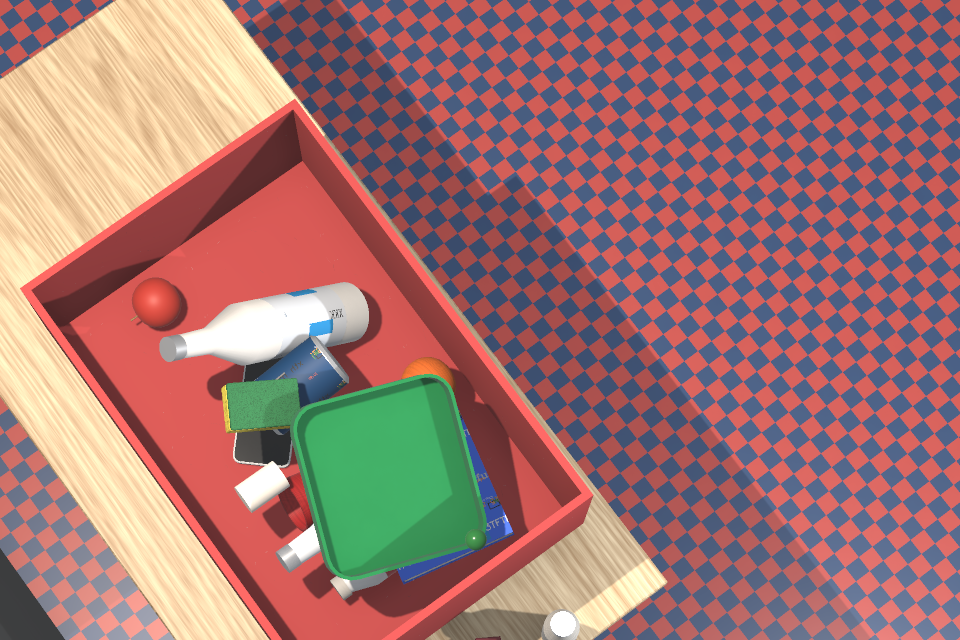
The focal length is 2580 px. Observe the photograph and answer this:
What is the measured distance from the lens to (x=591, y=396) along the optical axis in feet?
13.77

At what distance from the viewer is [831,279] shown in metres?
4.25

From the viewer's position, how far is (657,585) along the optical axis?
321.3 centimetres

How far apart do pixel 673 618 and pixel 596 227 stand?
655 millimetres

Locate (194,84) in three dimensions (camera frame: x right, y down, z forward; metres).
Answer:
(-0.370, -0.306, 3.352)

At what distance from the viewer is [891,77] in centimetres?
433.0

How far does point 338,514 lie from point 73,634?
1.16m

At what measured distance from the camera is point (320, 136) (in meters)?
3.11

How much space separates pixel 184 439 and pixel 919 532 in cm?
142.5

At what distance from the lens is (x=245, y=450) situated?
323.2 cm

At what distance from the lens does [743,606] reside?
4124 millimetres

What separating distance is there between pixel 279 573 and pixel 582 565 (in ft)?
1.24

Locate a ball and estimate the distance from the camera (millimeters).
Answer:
(475, 539), 3053 millimeters

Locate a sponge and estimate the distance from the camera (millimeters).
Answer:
(260,405), 3061 millimeters

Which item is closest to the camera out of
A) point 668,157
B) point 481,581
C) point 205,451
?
point 481,581

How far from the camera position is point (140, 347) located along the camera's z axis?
10.724ft

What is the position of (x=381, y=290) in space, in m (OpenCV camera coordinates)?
(-0.125, -0.038, 3.290)

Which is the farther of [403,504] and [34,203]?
[34,203]

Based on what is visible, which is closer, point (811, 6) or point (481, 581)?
point (481, 581)
